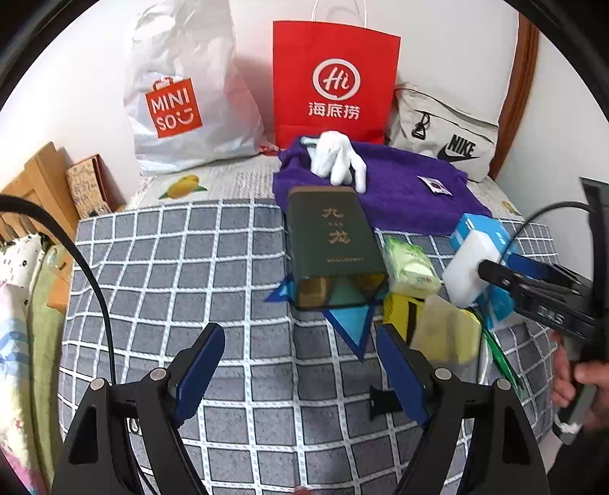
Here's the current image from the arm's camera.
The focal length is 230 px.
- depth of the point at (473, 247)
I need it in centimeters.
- 20.0 cm
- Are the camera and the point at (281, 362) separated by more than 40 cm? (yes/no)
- no
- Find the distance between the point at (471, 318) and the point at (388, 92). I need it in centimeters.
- 40.4 cm
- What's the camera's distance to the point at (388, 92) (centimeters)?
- 32.8 cm
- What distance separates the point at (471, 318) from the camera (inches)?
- 7.1 in
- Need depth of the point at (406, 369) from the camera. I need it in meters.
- 0.076 m
